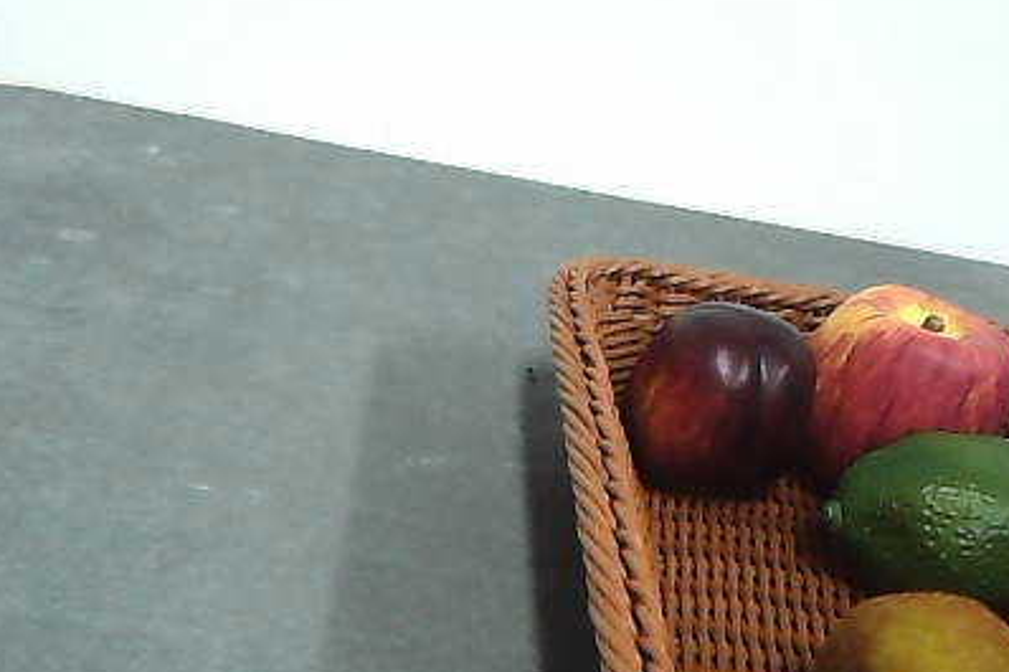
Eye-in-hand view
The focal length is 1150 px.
Input: Let's figure out how wide the dark purple fruit located at (716,394) is.
a: 0.016 m
b: 0.031 m
c: 0.060 m
Output: c
Input: Of the two, the brown wicker basket located at (635,635) and the green avocado located at (969,516), which is closest to the camera?
a: the brown wicker basket
b: the green avocado
Output: a
Input: Distance of the dark purple fruit located at (716,394) relative to the red fruit located at (913,371)?
a: 0.121 m
b: 0.067 m
c: 0.038 m
Output: b
